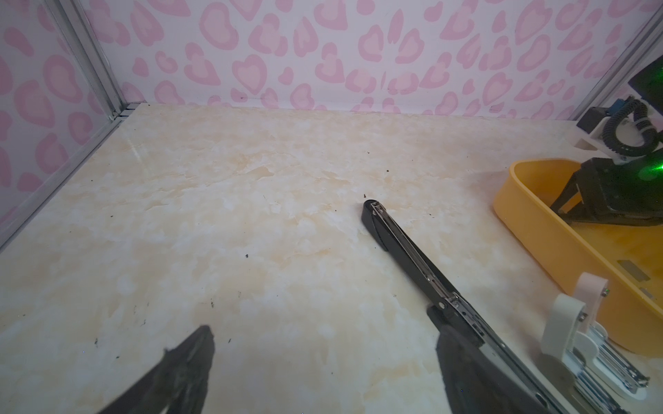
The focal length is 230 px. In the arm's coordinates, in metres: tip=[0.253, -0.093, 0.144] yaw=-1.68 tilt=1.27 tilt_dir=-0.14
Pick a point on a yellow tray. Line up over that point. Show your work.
Yellow tray: pixel (523, 201)
Where the gripper would land: (303, 401)
Error right in the picture ≈ 0.280 m
Error up in the picture ≈ 0.189 m
Picture right, in the arm's axes = (cos(yaw), sin(yaw)) = (cos(-1.68), sin(-1.68)) = (-0.109, -0.994)
Picture up, in the arm's axes = (-sin(yaw), cos(yaw)) = (0.994, -0.109)
Move = error right × picture right + error up × picture up = 0.280 × (-0.109, -0.994) + 0.189 × (0.994, -0.109) = (0.157, -0.299) m
New position = tip + move = (0.253, -0.093) + (0.157, -0.299) = (0.410, -0.392) m
Distance to move = √(0.157² + (-0.299)²) = 0.338 m
Lined up to begin with (within 0.02 m)? 0.338 ≥ 0.02, so no
